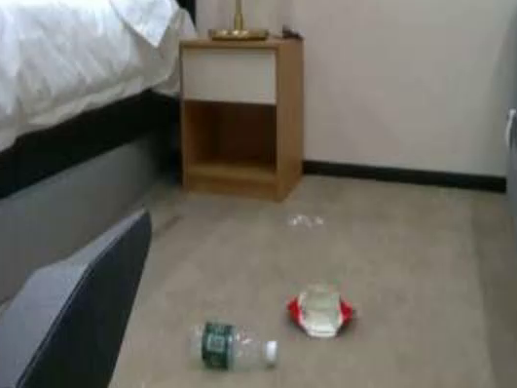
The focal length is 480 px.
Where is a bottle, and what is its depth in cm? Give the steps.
Position in the image: (226, 348)
Endpoints: (191, 346), (276, 346)
Apparent size = 276 - 191 = 85 px
Actual size: about 17.1 cm
Distance = focal length * actual size / apparent size = 480 * 17.1 / 85 = 96.6 cm
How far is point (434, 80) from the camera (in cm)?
187.4
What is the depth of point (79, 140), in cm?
138.8
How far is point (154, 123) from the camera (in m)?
1.790
